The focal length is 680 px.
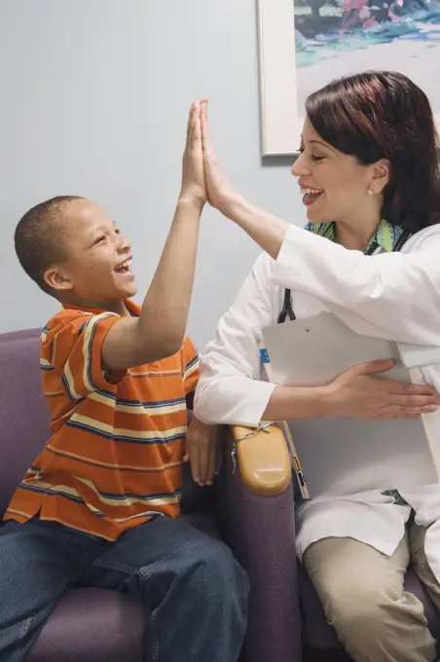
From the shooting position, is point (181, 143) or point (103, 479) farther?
point (181, 143)

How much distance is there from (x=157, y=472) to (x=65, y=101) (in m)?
1.07

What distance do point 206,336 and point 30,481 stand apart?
0.72 m

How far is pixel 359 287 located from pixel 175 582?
0.59 metres

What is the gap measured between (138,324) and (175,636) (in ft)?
1.70

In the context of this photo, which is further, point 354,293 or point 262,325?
point 262,325

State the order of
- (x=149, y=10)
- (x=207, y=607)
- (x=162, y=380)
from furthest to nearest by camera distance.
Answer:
(x=149, y=10) → (x=162, y=380) → (x=207, y=607)

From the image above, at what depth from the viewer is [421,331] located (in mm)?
1196

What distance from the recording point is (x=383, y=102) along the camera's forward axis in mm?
1368

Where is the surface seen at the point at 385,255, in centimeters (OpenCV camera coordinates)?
(30, -13, 122)

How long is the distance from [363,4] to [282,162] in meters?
0.48

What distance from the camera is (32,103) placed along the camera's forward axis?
1834 millimetres

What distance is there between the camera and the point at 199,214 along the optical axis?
1217 millimetres

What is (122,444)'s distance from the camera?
133 centimetres

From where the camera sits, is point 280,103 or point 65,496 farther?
point 280,103

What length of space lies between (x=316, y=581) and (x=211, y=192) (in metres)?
0.73

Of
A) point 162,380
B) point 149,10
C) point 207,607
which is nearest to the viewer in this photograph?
point 207,607

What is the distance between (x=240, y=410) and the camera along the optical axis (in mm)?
1332

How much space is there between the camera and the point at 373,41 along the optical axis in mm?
1896

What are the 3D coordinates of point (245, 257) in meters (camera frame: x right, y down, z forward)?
(0.07, -0.21, 1.93)

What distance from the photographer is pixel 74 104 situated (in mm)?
1843

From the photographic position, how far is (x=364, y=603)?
3.73 feet

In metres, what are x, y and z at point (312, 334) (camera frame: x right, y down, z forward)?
(0.17, 0.01, 1.26)
